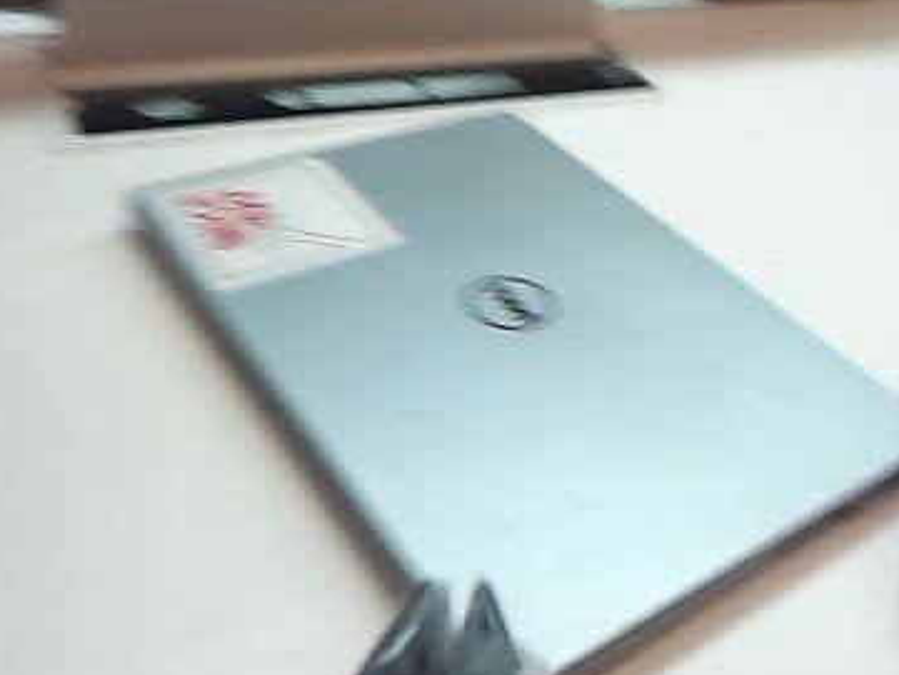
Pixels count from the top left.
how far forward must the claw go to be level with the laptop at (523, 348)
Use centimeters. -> 32.6 cm
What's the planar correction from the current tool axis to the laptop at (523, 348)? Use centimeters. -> 1.2 cm to the left / 22.4 cm down
